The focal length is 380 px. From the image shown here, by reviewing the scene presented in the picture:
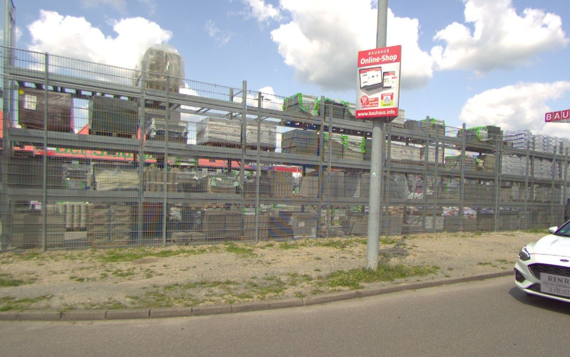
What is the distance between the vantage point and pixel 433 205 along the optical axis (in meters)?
14.4

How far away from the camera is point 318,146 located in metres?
12.4

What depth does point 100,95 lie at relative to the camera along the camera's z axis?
9.31 meters

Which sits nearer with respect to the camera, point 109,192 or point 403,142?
point 109,192

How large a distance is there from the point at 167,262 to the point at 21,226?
3811 mm

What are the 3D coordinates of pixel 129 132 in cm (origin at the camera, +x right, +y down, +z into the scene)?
(-390, -108, 962)

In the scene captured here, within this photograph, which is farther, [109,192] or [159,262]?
[109,192]

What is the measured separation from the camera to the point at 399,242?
11053mm

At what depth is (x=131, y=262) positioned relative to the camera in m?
7.32

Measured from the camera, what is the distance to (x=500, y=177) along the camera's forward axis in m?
16.8

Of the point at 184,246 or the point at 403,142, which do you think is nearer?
the point at 184,246

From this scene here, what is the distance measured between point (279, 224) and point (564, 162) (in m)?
18.7

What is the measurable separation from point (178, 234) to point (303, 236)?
12.1ft

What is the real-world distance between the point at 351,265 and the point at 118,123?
6.41 m

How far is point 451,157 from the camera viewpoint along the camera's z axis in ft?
54.7

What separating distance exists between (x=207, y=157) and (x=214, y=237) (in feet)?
8.42

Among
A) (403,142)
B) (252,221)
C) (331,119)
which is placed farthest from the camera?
(403,142)

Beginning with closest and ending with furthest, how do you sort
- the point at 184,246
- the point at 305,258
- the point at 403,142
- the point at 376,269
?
the point at 376,269 < the point at 305,258 < the point at 184,246 < the point at 403,142

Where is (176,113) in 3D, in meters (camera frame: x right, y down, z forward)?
(-2.71, -1.54, 9.58)

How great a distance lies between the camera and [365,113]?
7.06 metres

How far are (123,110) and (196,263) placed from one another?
4.45 m

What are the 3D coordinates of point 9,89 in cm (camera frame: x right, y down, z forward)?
(-666, -205, 937)

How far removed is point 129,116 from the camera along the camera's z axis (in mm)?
9568
